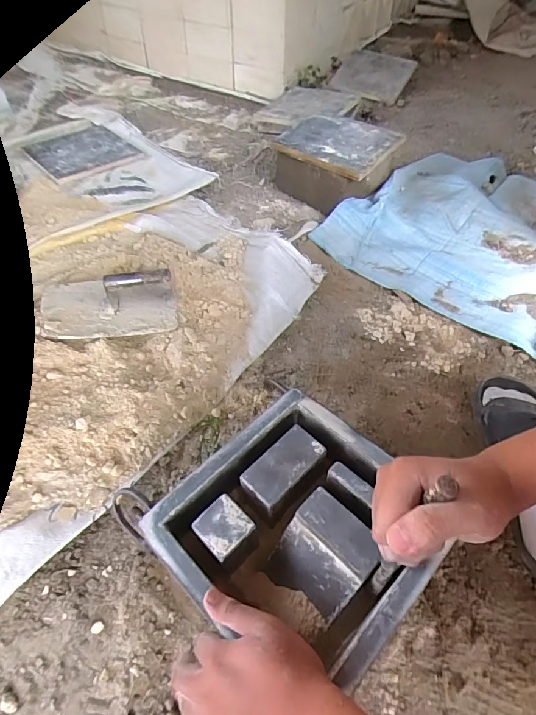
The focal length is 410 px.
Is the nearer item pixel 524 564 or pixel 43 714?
pixel 43 714

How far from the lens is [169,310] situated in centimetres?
70.8

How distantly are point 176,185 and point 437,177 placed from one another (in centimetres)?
66.7

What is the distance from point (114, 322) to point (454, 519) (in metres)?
0.592

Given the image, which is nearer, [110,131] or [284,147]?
[284,147]

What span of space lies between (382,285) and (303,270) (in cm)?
16.3

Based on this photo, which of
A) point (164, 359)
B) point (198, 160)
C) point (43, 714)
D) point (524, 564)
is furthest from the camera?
point (198, 160)

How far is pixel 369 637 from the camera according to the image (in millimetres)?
358

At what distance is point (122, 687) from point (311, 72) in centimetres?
160.3

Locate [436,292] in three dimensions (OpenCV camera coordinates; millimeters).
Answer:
(336, -131, 825)

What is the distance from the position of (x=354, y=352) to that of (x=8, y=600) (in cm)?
59.3

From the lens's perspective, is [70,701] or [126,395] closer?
[70,701]

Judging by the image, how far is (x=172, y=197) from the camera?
0.984m

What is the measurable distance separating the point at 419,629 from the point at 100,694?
0.350 metres

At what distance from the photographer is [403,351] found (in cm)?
73.4

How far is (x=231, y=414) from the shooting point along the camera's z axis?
2.085 ft

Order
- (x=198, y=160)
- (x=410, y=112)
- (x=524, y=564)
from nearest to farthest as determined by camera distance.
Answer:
(x=524, y=564)
(x=198, y=160)
(x=410, y=112)

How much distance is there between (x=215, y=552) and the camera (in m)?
0.410

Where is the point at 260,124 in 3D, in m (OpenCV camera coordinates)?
(-0.021, -0.701, 1.246)

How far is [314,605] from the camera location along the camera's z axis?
1.387 feet

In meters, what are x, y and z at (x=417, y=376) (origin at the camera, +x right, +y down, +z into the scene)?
(0.250, 0.032, 0.692)

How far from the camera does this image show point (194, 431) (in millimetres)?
615

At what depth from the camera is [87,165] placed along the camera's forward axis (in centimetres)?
105.0
